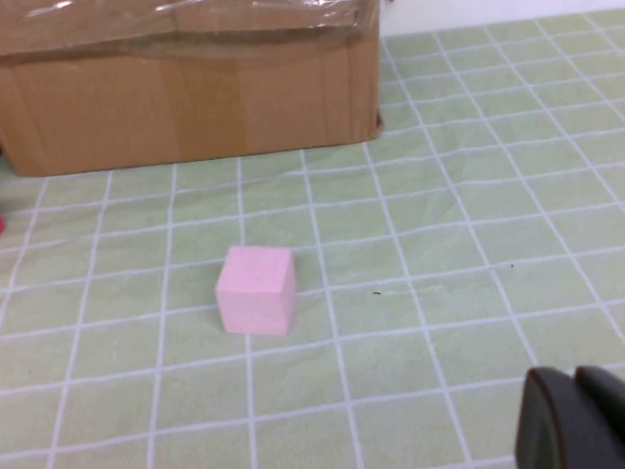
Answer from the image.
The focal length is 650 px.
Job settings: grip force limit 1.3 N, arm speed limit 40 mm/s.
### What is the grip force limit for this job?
The grip force limit is 1.3 N.

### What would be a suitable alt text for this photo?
A small pink block on a green gridded surface in front of a cardboard box.

### Farther one, pixel (343, 133) or pixel (547, 254)?
pixel (343, 133)

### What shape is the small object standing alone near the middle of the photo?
Roughly a cube

### Which is nearer in depth, pixel (127, 274) or pixel (529, 130)?
pixel (127, 274)

### The point near (257, 290) is less than 0.2m from camera, true? Yes or no?
no

### Compute the depth of pixel (557, 6) in camera coordinates. Report lengths in m. Digits only.
0.619

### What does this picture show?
A pink block sits on a pale green surface with a grid of white lines, with a brown cardboard box behind it and part of a dark gripper at the lower right.

